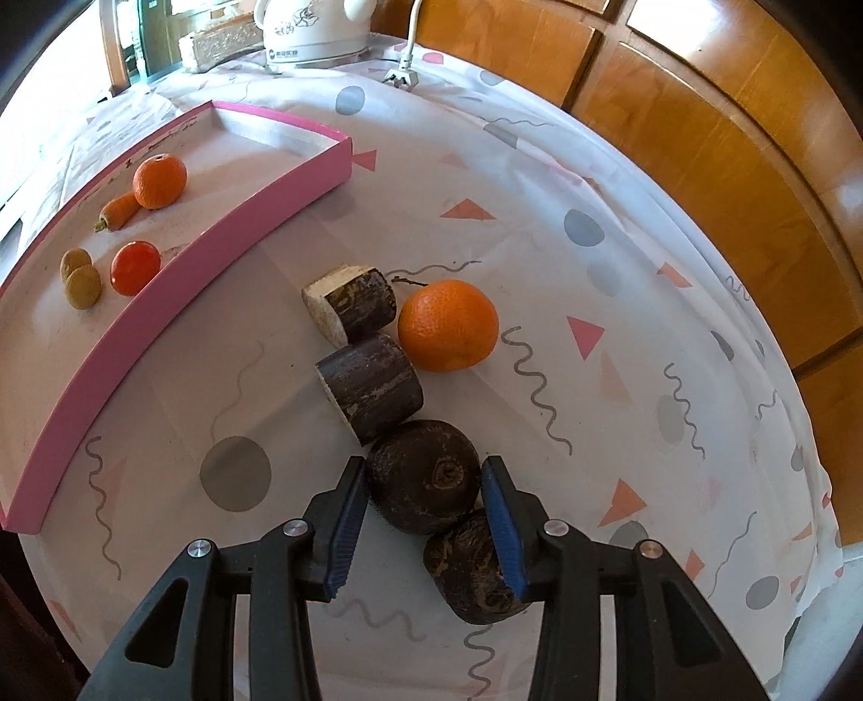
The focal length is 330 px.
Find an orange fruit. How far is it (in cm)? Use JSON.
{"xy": [447, 322], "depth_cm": 12.0}
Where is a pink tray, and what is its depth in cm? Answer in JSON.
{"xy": [256, 164], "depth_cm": 17.3}
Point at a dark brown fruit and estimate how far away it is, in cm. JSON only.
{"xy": [459, 558], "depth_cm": 10.1}
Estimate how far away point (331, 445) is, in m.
0.127
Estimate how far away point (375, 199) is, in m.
0.180
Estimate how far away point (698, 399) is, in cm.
17.1
